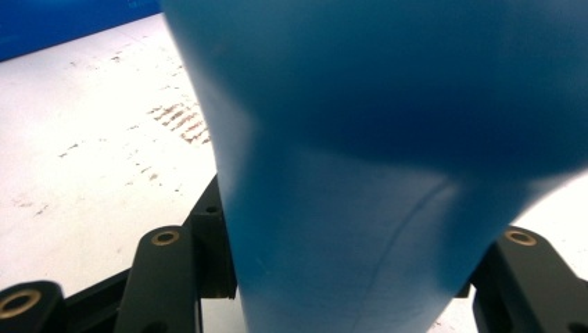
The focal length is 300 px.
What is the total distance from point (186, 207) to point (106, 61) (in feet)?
0.755

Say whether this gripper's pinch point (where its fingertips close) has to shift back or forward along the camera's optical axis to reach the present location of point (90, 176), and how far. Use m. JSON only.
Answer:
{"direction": "forward", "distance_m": 0.099}

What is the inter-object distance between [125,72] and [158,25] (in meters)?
0.126

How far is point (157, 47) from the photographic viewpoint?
0.350m

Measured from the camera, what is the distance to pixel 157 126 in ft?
0.826

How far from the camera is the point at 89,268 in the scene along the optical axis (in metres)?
0.166

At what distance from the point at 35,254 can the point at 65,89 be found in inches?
7.16

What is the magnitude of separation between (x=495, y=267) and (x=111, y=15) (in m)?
0.462

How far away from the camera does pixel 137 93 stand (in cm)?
28.5

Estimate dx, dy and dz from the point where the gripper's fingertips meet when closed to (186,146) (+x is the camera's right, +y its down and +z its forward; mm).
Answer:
(-93, -22, 124)

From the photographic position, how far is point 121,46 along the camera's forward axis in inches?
13.76

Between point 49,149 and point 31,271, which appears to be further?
point 49,149

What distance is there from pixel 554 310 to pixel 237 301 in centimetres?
13.5

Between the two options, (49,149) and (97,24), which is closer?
(49,149)

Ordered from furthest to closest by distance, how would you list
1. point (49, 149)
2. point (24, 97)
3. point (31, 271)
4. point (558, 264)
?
point (24, 97)
point (49, 149)
point (31, 271)
point (558, 264)

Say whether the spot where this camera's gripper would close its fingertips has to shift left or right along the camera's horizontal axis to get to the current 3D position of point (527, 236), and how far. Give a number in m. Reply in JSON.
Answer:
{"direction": "right", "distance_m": 0.048}

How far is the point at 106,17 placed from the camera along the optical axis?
369 millimetres

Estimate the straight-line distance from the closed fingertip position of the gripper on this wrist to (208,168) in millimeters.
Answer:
130

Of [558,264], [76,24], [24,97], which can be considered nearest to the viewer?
[558,264]

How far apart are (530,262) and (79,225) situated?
219 mm

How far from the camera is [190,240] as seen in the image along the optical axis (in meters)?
0.074

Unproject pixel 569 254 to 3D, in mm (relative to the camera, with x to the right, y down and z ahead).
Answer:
(170, 54, 184)

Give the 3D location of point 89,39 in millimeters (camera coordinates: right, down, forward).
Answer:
(-245, -152, 359)

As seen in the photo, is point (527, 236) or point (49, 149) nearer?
point (527, 236)

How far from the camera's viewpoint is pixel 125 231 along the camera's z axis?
0.601ft

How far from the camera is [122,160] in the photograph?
0.224 m

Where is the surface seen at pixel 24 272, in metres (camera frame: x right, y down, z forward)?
(-0.146, 0.058, 0.163)
